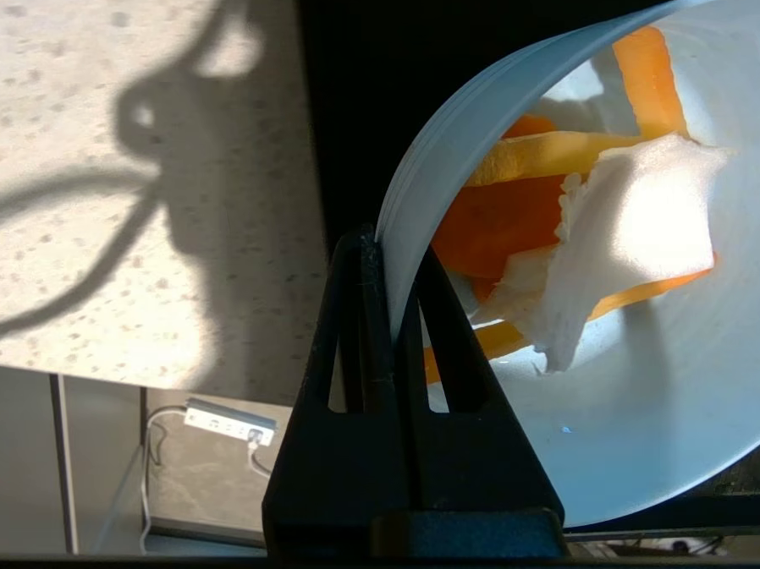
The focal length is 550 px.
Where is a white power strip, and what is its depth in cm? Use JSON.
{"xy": [208, 415], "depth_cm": 127.8}
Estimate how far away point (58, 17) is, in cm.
15.4
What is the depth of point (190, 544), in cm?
149.1
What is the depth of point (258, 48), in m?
0.15
